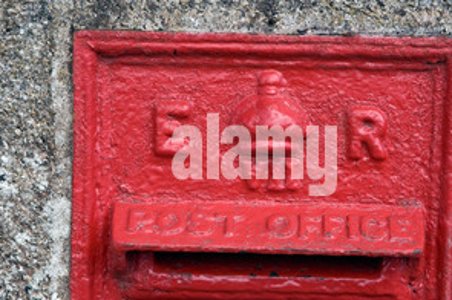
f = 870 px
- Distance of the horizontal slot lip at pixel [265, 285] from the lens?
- I'd estimate 56.2 centimetres.
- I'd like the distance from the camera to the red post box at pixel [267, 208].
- Maybe 54.2 centimetres.
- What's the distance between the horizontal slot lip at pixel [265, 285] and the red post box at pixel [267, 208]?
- Approximately 5.4 centimetres.
